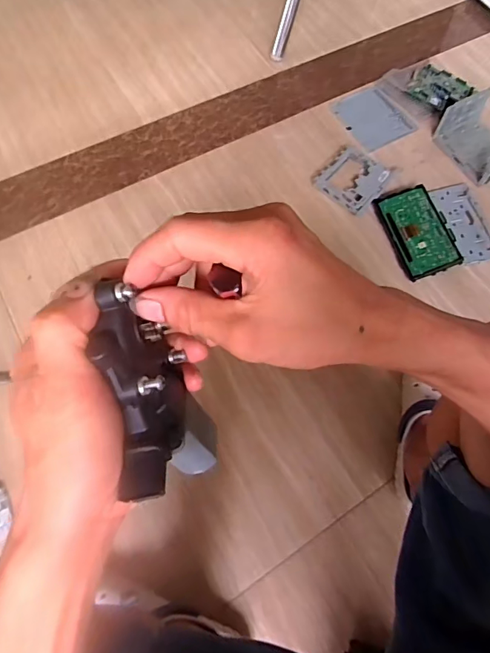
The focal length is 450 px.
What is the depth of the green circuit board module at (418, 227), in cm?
96.6
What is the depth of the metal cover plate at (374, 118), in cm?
111.5
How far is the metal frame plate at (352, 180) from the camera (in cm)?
101.4
